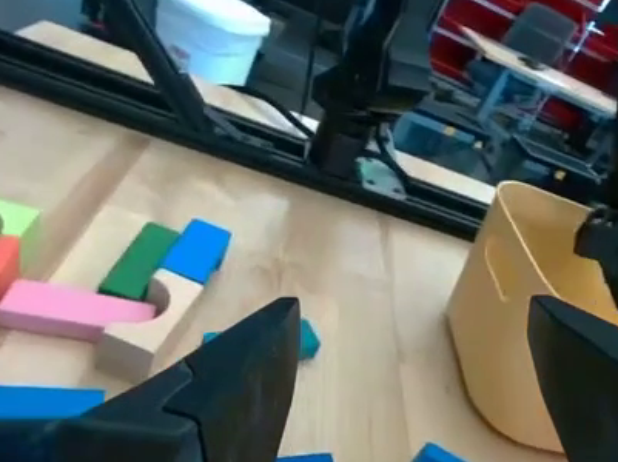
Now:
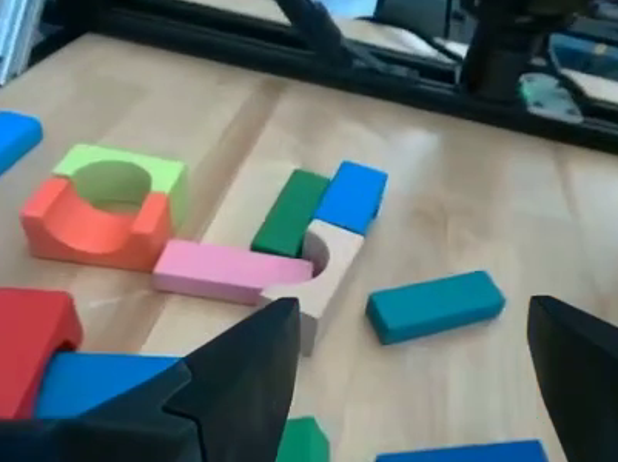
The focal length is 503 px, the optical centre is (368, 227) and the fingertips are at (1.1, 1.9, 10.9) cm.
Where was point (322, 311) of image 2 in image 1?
[158, 348]
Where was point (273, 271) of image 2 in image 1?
[116, 312]
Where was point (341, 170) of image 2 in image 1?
[190, 226]
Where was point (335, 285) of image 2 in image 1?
[172, 326]
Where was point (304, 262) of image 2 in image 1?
[146, 305]
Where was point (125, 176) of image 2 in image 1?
out of view
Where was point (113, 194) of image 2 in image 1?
out of view
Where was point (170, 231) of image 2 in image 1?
[17, 272]
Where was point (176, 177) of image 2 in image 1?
[29, 222]
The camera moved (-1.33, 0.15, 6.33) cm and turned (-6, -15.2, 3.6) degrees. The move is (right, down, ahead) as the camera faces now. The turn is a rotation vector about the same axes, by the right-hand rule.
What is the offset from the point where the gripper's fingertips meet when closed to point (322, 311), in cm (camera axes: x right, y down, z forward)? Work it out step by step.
Match in image 1: (158, 348)
Lens distortion: small
With the camera's turn undone = (158, 348) rotated by (6, 15.2, -3.6) degrees = (310, 295)
Parallax in y = 295 − 311 = -16 px
Pixels from centre = 295 − 227 = 68 px
Depth = (focal length × move down − pixels from centre × move ahead) ÷ parallax = (503 × 0.15 − 68 × 6.33) ÷ (-16) = (75.45 − 430.44) ÷ (-16) = -354.99 ÷ (-16) = 22.2 cm
Right of the camera = (x − centre x) × depth ÷ focal length = (322 − 368) × 22.2 ÷ 503 = -2.0 cm
Down from the camera = (y − centre y) × depth ÷ focal length = (311 − 227) × 22.2 ÷ 503 = 3.7 cm
Offset = (right, down, depth) − fingertips = (-2.0, 3.7, 22.2) − (1.1, 1.9, 10.9) = (-3.1, 1.8, 11.3) cm
Between the fingers? no
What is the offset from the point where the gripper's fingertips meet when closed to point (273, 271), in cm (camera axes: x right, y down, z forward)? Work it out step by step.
Match in image 1: (116, 312)
Lens distortion: small
With the camera's turn undone = (116, 312) rotated by (6, 15.2, -3.6) degrees = (272, 263)
Parallax in y = 263 − 271 = -8 px, too small to triangulate
Depth by eye ≈ 25.0 cm
Right of the camera = (x − centre x) × depth ÷ focal length = (273 − 368) × 25.0 ÷ 503 = -4.7 cm
Down from the camera = (y − centre y) × depth ÷ focal length = (271 − 227) × 25.0 ÷ 503 = 2.2 cm
Offset = (right, down, depth) − fingertips = (-4.7, 2.2, 25.0) − (1.1, 1.9, 10.9) = (-5.8, 0.3, 14.1) cm
Between the fingers? no
